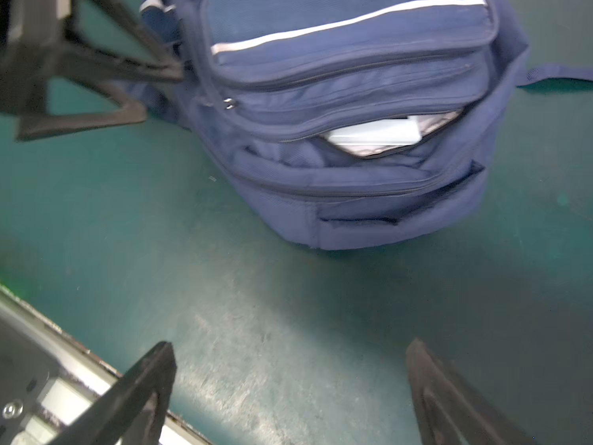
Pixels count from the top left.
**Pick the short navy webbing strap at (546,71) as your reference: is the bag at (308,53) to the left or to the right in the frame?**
left

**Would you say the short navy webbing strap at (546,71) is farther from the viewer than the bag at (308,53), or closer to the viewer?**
farther

